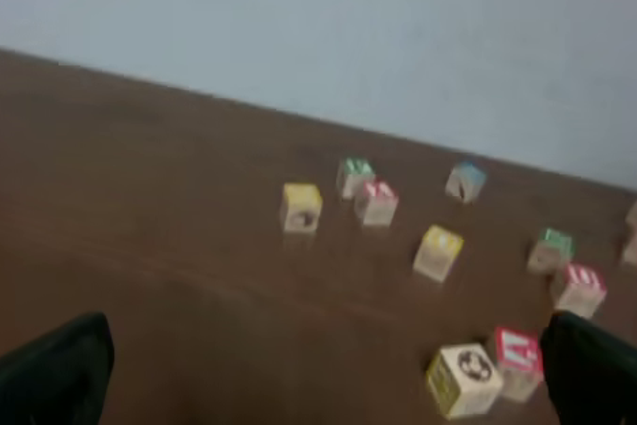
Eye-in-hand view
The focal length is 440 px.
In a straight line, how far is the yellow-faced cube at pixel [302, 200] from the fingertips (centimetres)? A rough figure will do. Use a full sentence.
The gap from the gripper tips to the yellow-faced cube at pixel [302, 200] is around 29 centimeters.
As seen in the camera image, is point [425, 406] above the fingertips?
No.
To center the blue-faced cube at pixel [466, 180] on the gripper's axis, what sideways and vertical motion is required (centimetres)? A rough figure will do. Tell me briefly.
It's 16 centimeters right and 14 centimeters down.
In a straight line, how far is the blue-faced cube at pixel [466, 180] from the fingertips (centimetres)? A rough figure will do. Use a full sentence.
The gap from the gripper tips to the blue-faced cube at pixel [466, 180] is around 43 centimeters.
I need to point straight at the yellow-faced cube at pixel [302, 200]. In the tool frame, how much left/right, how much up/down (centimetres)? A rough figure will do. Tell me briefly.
Move the gripper 2 centimeters left and 11 centimeters down.
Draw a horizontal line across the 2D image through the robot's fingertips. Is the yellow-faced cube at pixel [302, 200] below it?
No.
